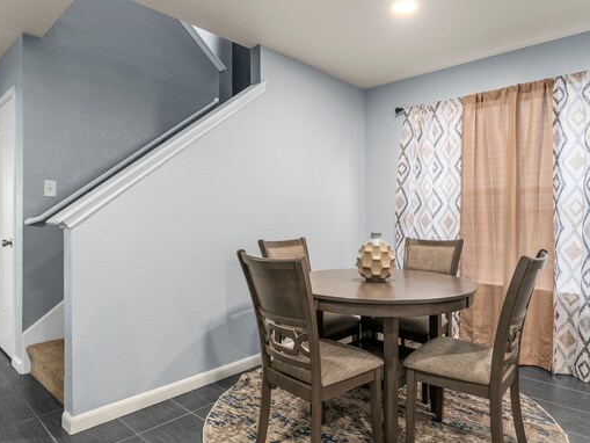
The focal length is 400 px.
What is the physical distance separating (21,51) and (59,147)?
2.32 feet

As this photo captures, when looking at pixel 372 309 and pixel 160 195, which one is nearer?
pixel 372 309

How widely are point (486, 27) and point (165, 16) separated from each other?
2839 mm

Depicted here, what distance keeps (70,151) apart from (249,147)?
142 cm

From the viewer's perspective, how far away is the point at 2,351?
3473 mm

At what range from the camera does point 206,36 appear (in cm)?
411

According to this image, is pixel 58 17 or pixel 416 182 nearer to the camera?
pixel 58 17

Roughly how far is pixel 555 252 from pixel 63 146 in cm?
385

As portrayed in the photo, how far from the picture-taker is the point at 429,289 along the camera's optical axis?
2059mm

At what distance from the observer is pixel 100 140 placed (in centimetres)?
341

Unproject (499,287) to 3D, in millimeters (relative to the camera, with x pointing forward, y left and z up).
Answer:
(3146, -1678, -538)

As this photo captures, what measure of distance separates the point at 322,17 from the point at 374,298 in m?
1.94

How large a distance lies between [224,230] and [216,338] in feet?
2.50

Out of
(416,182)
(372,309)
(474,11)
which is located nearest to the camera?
(372,309)

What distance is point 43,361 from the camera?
274cm

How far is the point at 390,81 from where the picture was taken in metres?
3.94

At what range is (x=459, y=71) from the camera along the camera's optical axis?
3.44 m

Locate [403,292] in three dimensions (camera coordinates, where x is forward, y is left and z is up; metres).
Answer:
(1.97, -0.55, -0.36)

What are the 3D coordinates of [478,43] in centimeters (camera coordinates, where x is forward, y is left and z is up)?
(300, -143, 139)

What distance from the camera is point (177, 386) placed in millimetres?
2600

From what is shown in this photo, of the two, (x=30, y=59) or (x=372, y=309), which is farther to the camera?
(x=30, y=59)

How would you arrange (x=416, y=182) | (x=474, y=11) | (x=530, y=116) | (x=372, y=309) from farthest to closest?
(x=416, y=182) → (x=530, y=116) → (x=474, y=11) → (x=372, y=309)

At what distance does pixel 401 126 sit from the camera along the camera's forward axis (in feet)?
12.7
